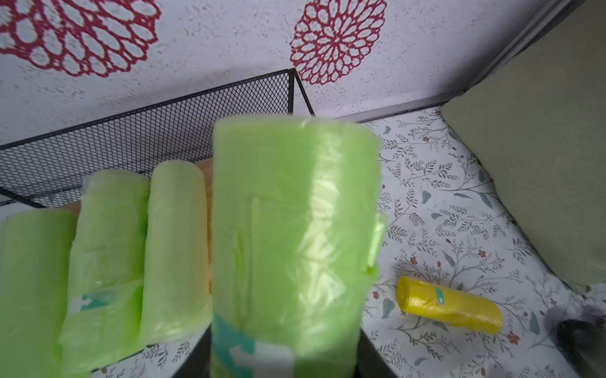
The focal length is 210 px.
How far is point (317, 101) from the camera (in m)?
0.453
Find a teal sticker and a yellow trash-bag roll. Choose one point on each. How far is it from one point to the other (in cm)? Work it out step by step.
Teal sticker: pixel (438, 290), depth ≈ 33.4 cm
Yellow trash-bag roll: pixel (459, 309), depth ≈ 32.3 cm
Difference in the image plane ≈ 3.3 cm
Depth difference = 33.4 − 32.3 = 1.1 cm
Distance = √(difference in the image plane² + depth difference²) = √(3.3² + 1.1²) = 3.5 cm
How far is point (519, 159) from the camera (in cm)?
37.9
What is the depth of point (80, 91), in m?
0.299
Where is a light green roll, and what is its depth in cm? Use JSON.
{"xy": [177, 303], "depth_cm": 15.6}
